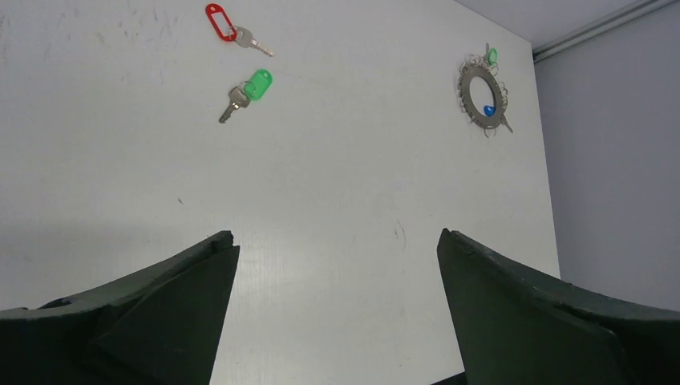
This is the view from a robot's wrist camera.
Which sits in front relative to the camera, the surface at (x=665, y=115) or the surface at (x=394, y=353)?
the surface at (x=394, y=353)
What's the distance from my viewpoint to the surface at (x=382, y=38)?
22.4 inches
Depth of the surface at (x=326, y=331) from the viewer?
17.4 inches
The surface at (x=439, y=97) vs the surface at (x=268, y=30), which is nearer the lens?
the surface at (x=268, y=30)
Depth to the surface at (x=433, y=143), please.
23.7 inches
